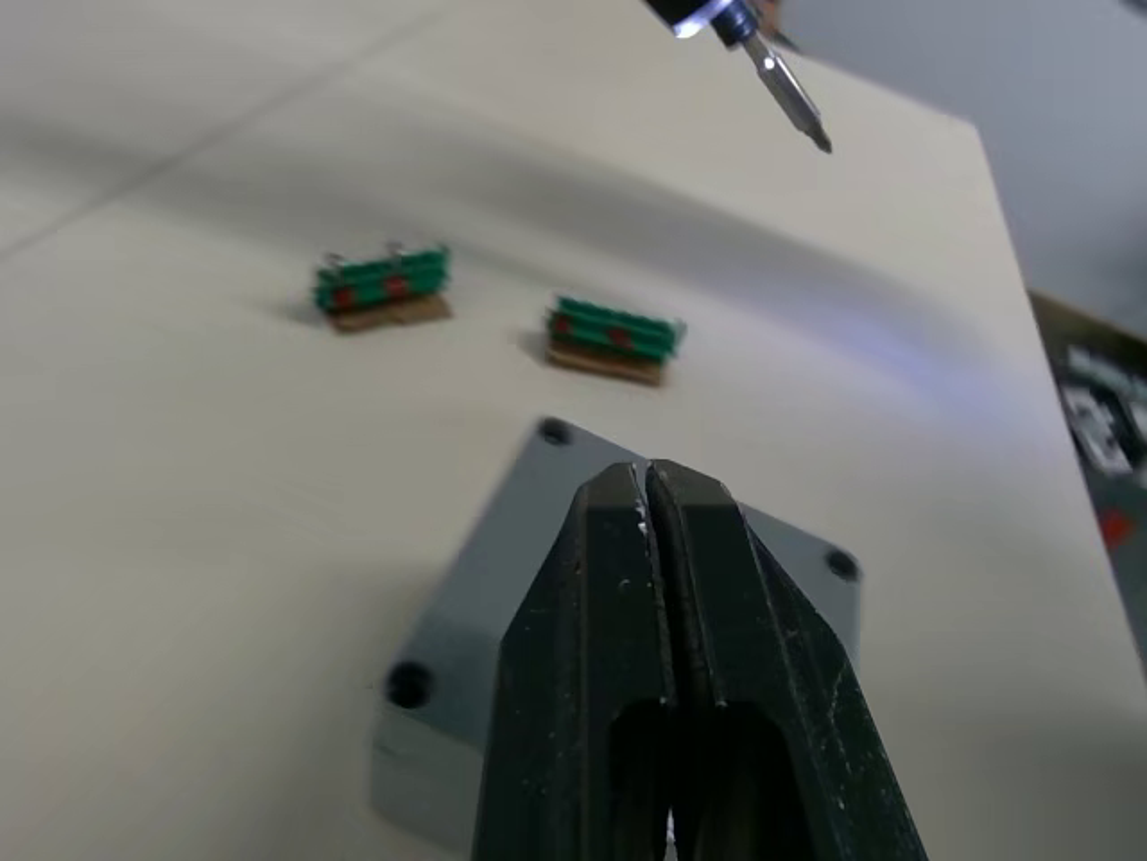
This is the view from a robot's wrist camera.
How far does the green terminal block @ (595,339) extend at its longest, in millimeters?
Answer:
46 mm
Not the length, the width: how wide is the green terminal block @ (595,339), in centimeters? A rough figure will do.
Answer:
2 cm
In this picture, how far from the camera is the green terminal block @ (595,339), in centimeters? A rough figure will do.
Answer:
24 cm
